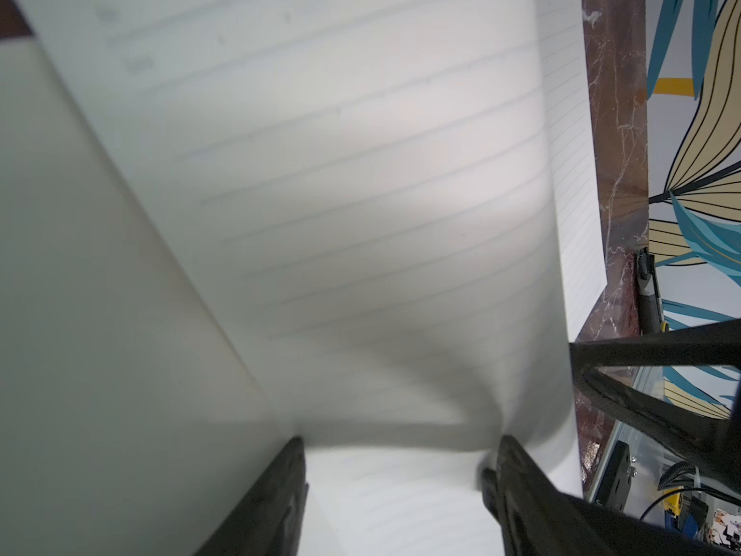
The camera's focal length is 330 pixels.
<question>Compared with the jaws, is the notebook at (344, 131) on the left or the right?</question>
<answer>Left</answer>
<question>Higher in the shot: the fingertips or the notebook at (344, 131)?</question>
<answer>The notebook at (344, 131)</answer>
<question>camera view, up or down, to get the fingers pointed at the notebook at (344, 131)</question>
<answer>Up</answer>
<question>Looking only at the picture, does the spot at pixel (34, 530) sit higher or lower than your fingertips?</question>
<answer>Lower</answer>
